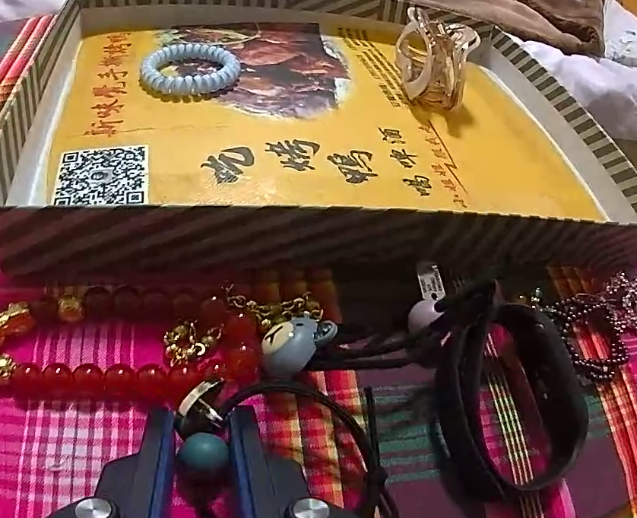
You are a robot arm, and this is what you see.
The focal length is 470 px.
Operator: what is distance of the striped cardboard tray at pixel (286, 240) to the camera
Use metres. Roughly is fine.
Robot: The camera is 0.15 m from the striped cardboard tray at pixel (286, 240).
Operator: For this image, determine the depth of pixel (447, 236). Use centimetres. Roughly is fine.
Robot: 17 cm from the camera.
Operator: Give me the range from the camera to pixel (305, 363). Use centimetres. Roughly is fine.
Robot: 13 cm or so.
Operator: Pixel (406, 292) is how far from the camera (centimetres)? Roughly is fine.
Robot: The camera is 18 cm from pixel (406, 292).
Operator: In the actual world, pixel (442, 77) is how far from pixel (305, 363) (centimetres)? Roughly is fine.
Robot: About 19 cm apart.
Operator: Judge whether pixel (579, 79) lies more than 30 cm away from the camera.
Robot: Yes.
